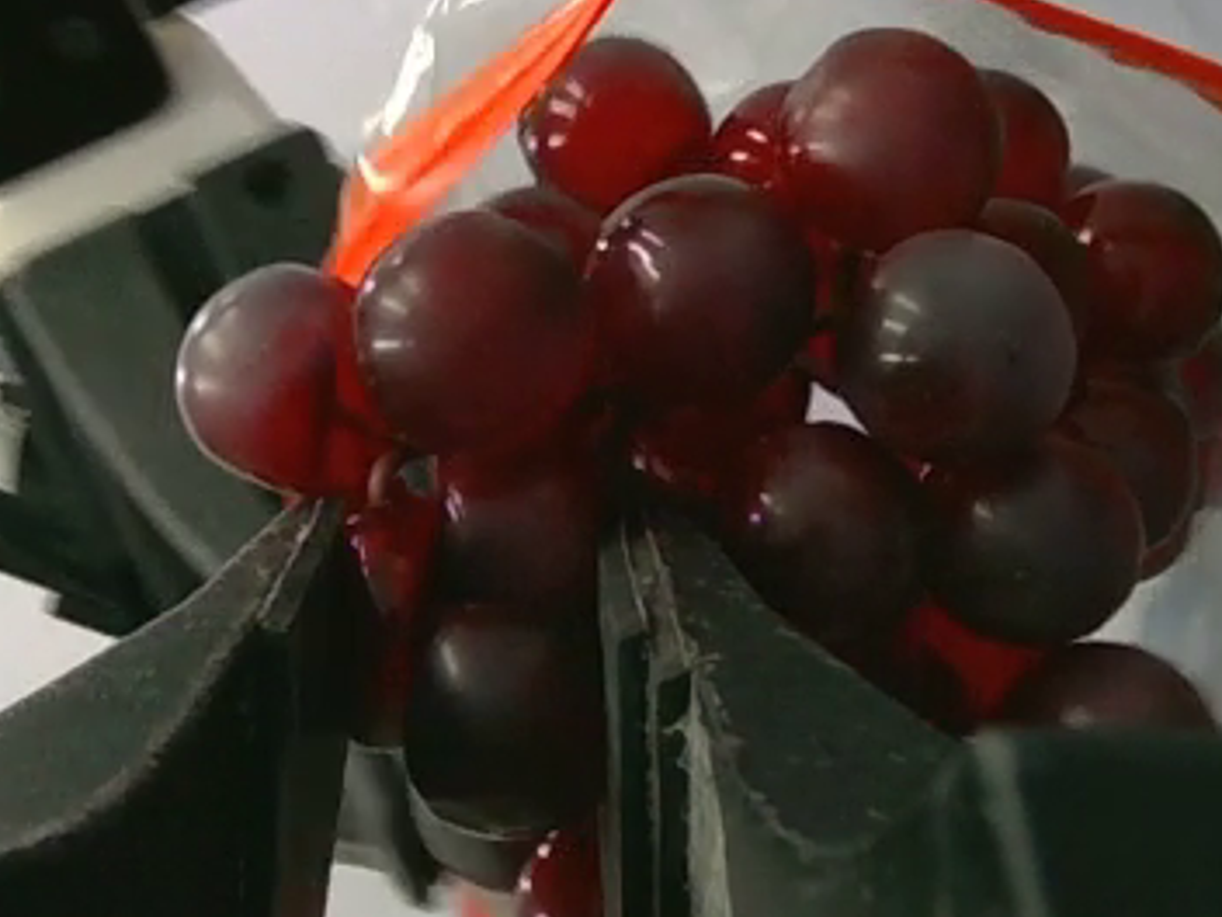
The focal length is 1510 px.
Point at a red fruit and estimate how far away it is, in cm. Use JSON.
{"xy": [890, 123], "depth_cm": 13.6}
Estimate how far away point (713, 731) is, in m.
0.084
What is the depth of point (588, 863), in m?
0.134
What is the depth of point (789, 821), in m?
0.065
